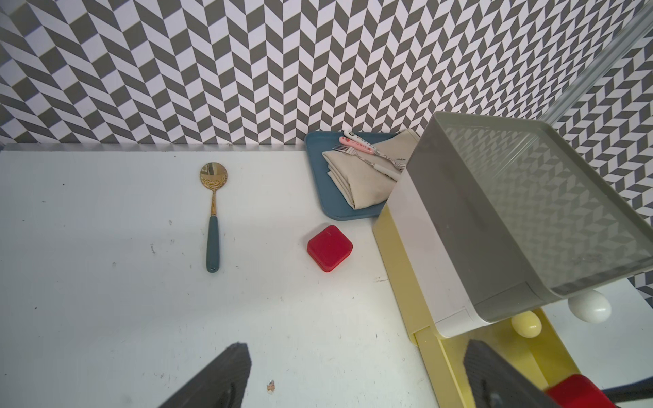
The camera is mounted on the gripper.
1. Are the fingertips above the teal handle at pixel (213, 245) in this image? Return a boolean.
False
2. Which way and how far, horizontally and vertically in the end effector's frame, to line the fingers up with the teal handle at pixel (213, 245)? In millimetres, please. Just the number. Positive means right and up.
(-190, -97)
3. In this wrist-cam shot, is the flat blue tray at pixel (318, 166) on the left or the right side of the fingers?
left
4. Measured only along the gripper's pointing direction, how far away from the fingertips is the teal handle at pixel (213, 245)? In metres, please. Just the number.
0.216
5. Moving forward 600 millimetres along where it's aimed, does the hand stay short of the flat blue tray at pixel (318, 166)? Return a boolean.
False
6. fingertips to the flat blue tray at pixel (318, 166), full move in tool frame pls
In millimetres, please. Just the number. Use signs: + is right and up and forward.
(-52, -40, 409)
